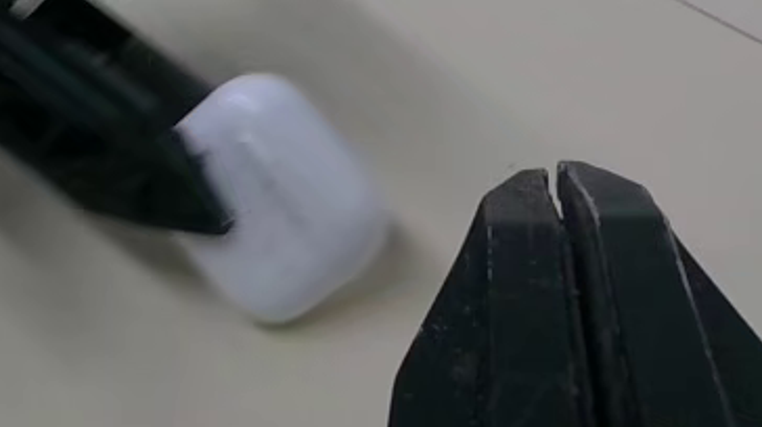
true width of the case located at (281, 199) ... 45 millimetres
the case located at (281, 199) z distance from camera ... 186 millimetres
